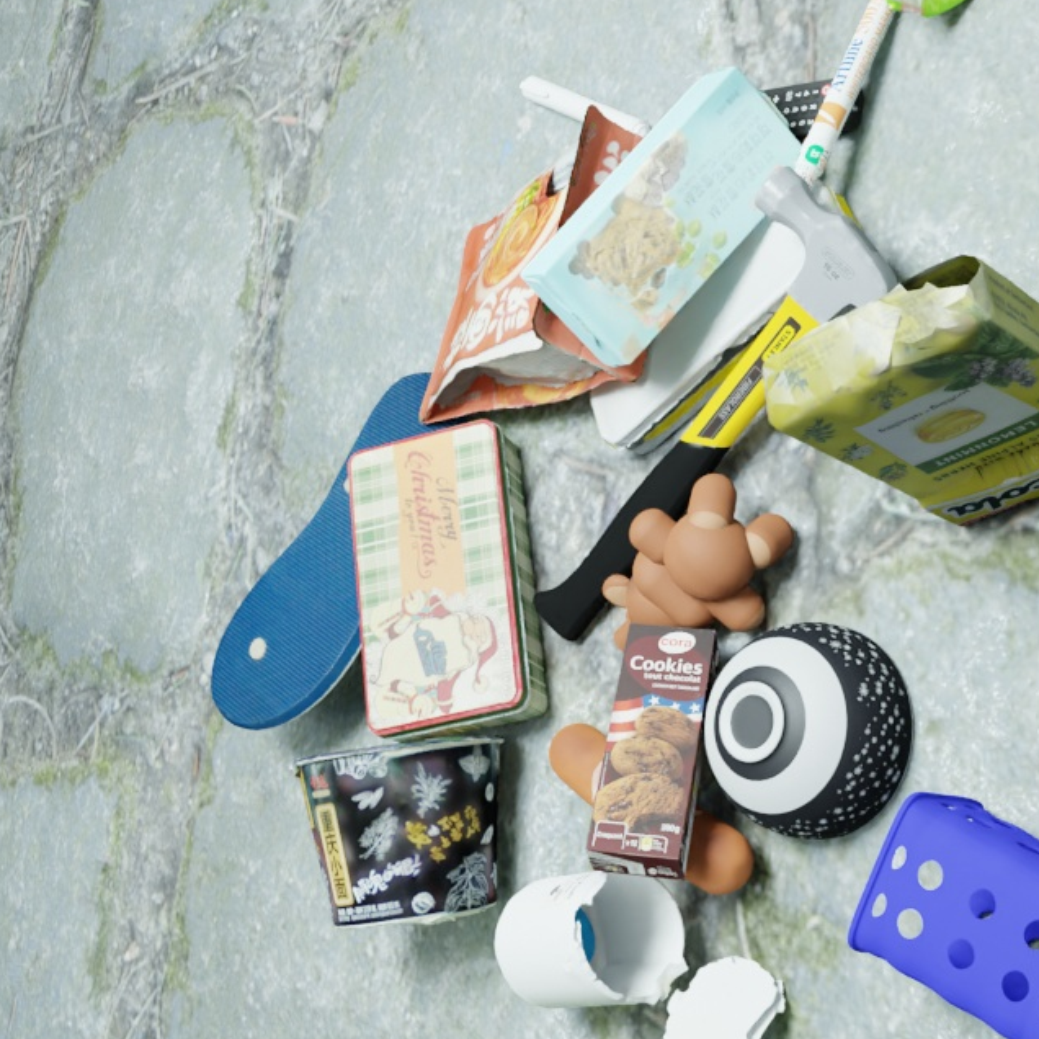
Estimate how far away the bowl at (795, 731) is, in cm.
81.5
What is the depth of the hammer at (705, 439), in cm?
89.4
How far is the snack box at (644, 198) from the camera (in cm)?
87.8
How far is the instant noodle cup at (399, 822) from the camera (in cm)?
96.6
